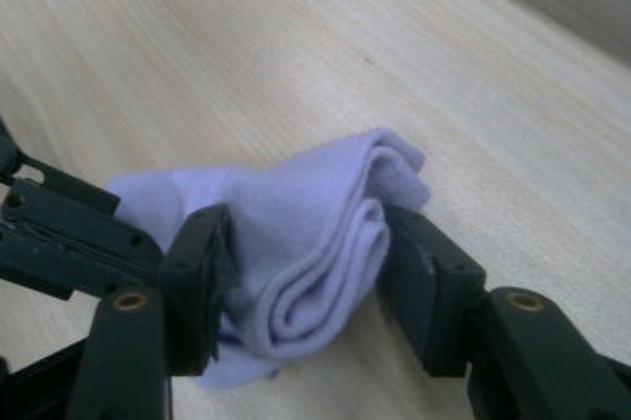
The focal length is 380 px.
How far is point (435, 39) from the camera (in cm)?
12.1
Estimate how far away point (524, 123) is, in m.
0.107
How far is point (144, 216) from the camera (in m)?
0.100
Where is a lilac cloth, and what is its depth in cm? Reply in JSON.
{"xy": [311, 231], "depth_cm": 7.6}
